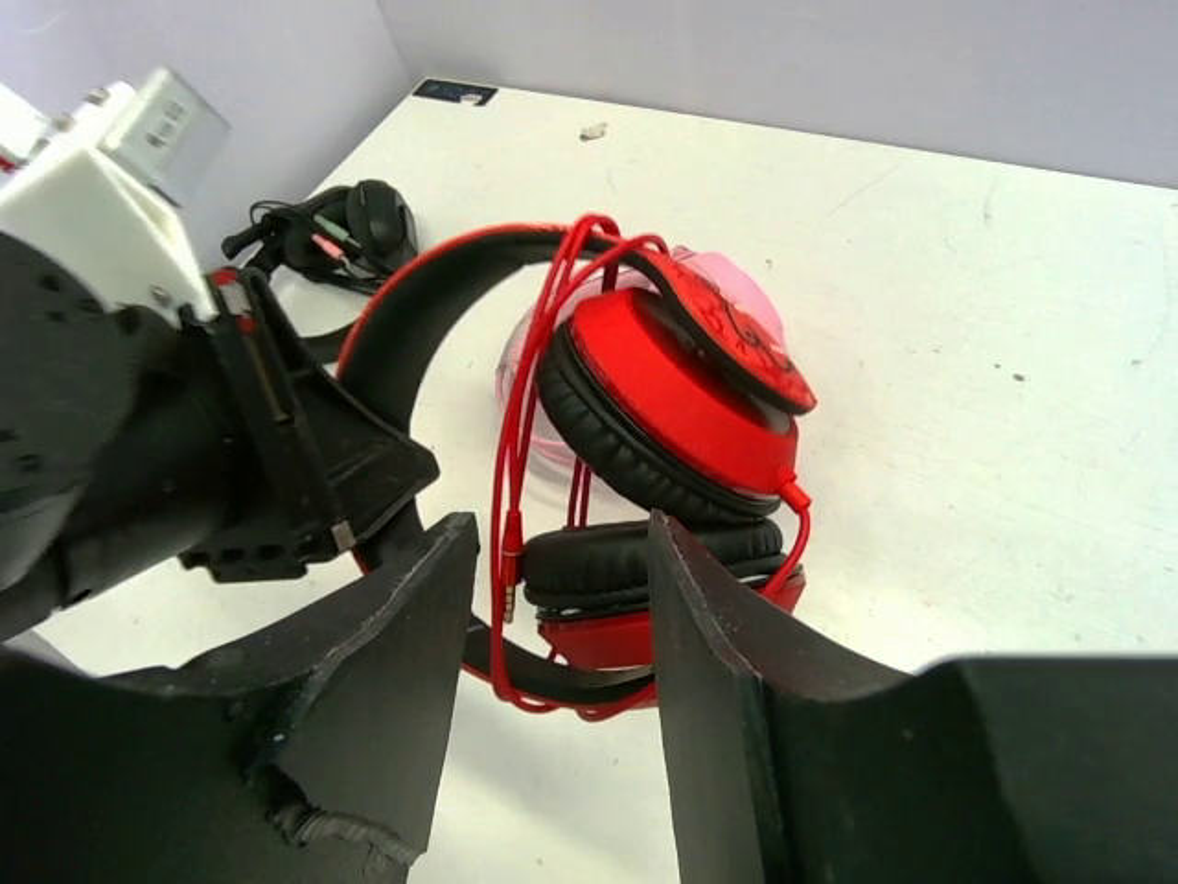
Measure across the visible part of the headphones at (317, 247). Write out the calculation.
Real size ≈ 16.4 cm
Edges: (247, 262), (414, 227)
Apparent size = √((414 - 247)² + (262 - 227)²) = 171 px
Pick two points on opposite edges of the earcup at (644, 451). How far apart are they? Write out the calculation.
Real size ≈ 7.1 cm
Edges: (539, 363), (728, 522)
Apparent size = √((728 - 539)² + (522 - 363)²) = 247 px
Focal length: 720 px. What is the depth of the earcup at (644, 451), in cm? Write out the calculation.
Depth = focal length × real size / apparent size = 720 × 7.1 / 247 = 20.7 cm
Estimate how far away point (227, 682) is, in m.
0.064
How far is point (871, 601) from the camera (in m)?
0.432
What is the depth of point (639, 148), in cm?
71.0
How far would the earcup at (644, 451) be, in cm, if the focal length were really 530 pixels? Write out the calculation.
Depth = focal length × real size / apparent size = 530 × 7.1 / 247 = 15.2 cm
